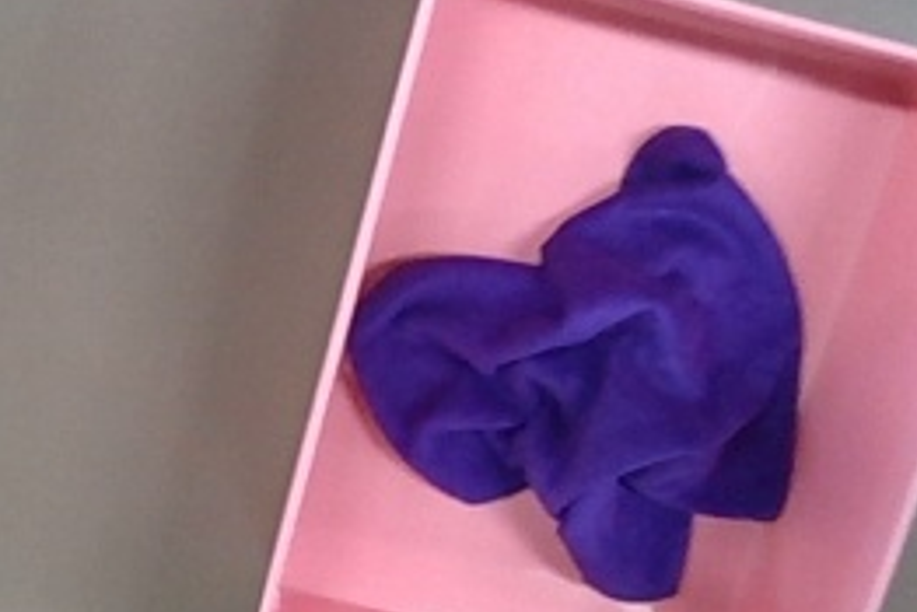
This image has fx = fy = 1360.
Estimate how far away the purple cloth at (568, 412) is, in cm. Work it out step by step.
Actual size: about 18.0 cm
Edges: (430, 482), (796, 297)
Size in the image = sqrt((796 - 430)^2 + (482 - 297)^2) = 410 px
Distance = focal length * actual size / size in the image = 1360 * 18.0 / 410 = 59.7 cm
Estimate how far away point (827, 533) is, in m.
0.578
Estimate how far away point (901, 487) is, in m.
0.530
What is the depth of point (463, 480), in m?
0.612
